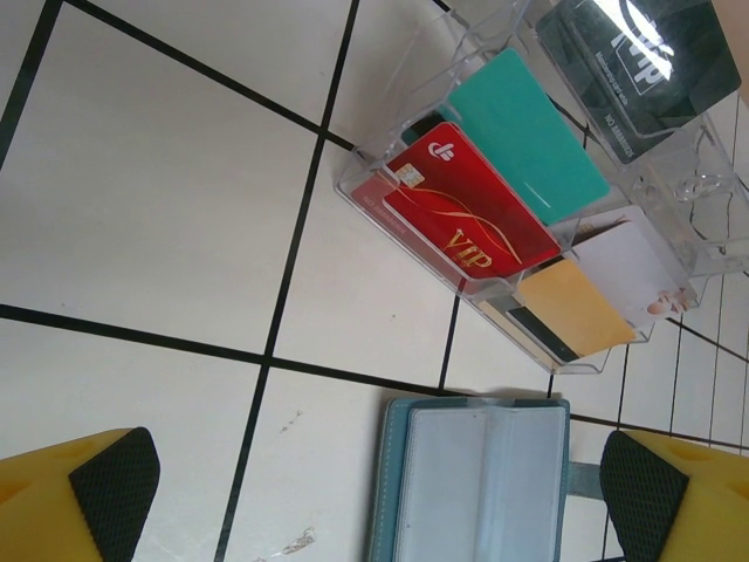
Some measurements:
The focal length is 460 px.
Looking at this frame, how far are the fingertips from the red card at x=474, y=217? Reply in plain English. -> The Euclidean distance from the gripper fingertips to the red card at x=474, y=217 is 0.139 m.
